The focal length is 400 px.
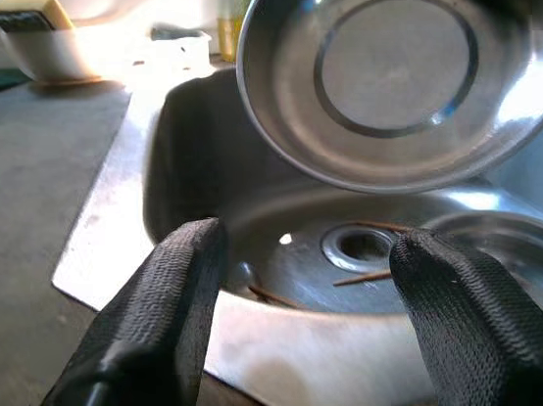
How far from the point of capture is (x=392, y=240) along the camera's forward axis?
0.505m

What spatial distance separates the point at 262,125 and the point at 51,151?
0.152 meters

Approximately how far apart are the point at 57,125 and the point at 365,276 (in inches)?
13.24

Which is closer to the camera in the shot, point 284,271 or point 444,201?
point 284,271

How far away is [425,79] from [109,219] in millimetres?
187

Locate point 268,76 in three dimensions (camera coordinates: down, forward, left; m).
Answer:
(-0.075, 0.237, 0.002)

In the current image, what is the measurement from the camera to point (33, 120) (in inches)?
13.41

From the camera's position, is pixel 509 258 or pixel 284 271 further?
pixel 284 271

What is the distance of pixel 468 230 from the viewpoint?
0.373 meters

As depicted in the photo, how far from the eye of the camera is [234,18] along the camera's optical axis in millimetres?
476

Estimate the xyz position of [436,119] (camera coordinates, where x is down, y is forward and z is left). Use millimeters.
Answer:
(-49, 230, -97)

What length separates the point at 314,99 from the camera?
0.241 meters

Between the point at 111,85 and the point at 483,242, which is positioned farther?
the point at 111,85

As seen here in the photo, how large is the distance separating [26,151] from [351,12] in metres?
0.231

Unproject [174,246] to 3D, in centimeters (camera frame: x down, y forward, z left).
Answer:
(0.9, 8.5, 2.0)

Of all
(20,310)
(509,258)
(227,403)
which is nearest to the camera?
(227,403)

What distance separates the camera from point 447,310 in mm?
74

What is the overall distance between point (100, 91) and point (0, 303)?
32.7 cm

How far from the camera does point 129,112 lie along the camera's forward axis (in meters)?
0.342

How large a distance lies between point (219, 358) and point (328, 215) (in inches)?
17.88

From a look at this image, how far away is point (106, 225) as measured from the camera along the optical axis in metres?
0.179

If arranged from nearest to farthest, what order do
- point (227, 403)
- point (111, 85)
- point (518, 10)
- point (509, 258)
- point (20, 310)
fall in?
point (227, 403)
point (20, 310)
point (518, 10)
point (509, 258)
point (111, 85)

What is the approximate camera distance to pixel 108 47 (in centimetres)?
44.6
